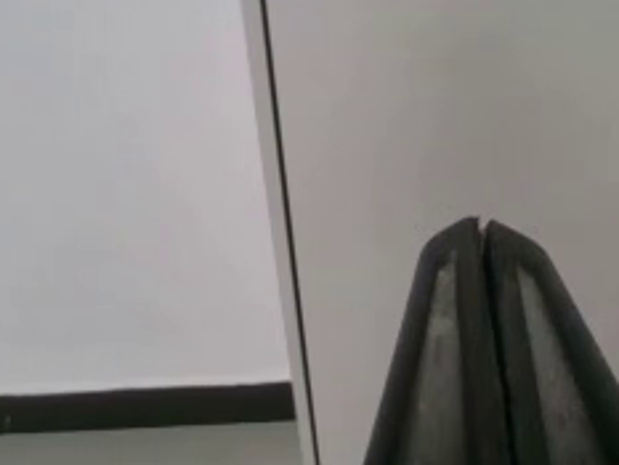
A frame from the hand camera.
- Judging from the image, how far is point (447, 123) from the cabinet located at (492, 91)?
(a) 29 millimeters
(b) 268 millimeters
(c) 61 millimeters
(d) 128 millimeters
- a
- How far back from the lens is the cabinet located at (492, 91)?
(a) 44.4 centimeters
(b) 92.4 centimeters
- a
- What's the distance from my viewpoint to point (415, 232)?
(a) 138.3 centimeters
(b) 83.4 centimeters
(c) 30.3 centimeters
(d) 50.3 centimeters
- d
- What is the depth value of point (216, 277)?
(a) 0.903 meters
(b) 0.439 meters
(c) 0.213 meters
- a
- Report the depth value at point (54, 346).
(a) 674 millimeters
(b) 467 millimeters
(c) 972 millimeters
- c
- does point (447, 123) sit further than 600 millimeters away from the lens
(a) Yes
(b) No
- b
